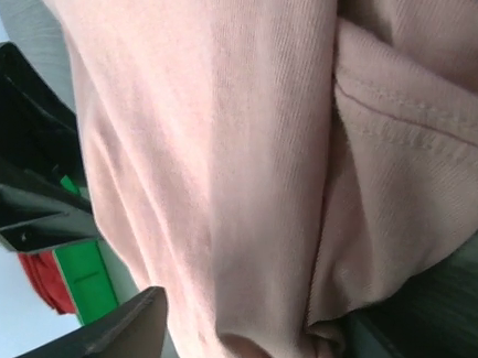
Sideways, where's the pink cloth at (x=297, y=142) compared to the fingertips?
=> 0.5 inches to the right
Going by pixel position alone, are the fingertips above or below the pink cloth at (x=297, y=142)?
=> below
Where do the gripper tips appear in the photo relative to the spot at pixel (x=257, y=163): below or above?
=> below
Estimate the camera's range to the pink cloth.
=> 3.7 inches
